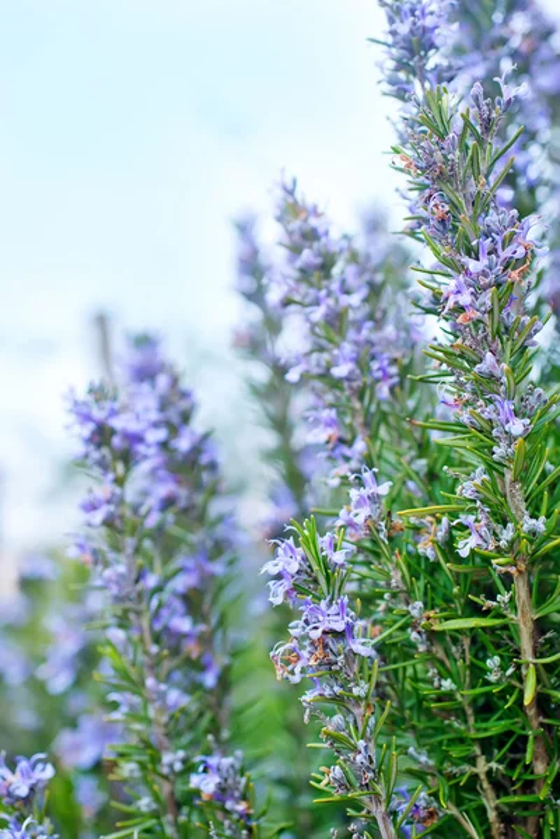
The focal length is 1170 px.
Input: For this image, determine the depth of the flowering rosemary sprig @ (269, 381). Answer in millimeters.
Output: 608
